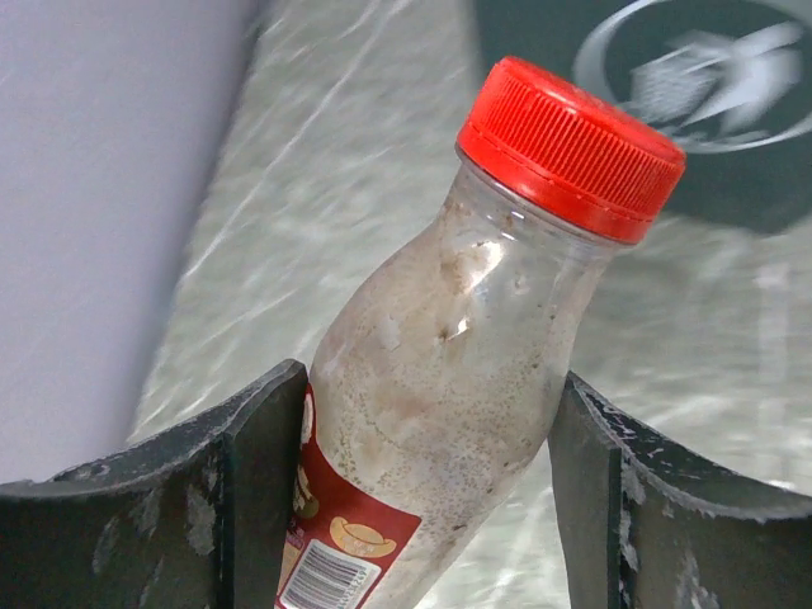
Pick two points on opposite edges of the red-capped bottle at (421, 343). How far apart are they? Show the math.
Real size ≈ 4.8 cm
Edge pixels: (348, 304), (553, 415)
Apparent size = √((553 - 348)² + (415 - 304)²) = 233 px
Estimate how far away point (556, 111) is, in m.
0.09
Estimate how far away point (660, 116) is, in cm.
32.6
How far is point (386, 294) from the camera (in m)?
0.10
